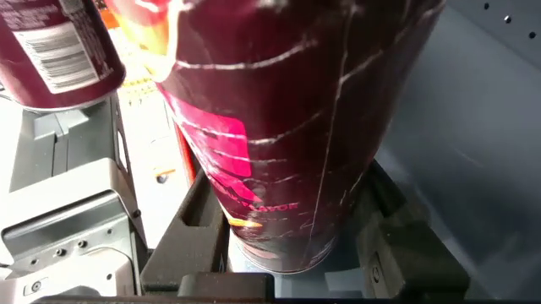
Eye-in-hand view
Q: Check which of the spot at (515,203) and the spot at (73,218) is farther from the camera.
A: The spot at (73,218)
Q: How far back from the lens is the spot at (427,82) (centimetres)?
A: ~23.4 cm
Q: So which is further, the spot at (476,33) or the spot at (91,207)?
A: The spot at (91,207)
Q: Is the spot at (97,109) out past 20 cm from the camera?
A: Yes
